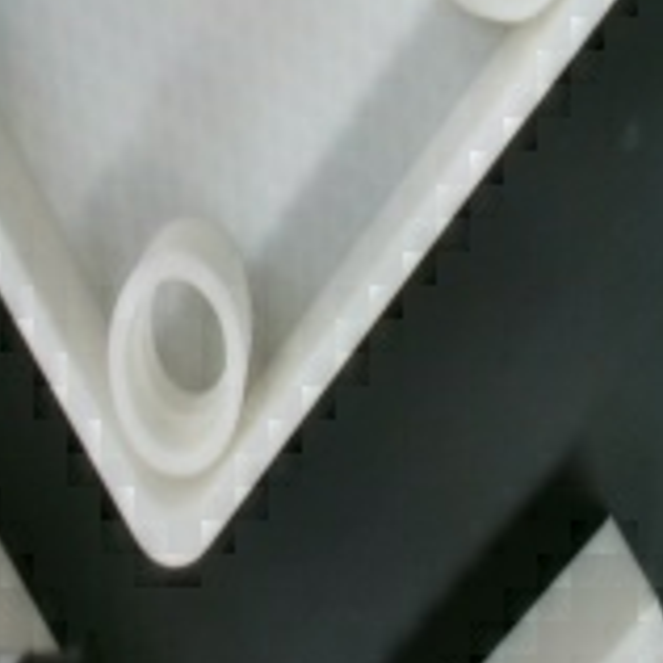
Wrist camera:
Work out how far the point at (291, 199) is from the camera's viewpoint. Answer in inches. Number only.
Answer:
7.3
The point at (111, 186) is how far from the camera (inches)? Number only.
Answer:
7.2
Can you tell how far the point at (258, 648) is from the camera (inches)? Number only.
Answer:
8.1
Depth of the point at (48, 199) from the viewer (inches)? Number only.
Answer:
7.2
How far does the camera sit from the point at (509, 174) (inches)? Number only.
Answer:
7.3
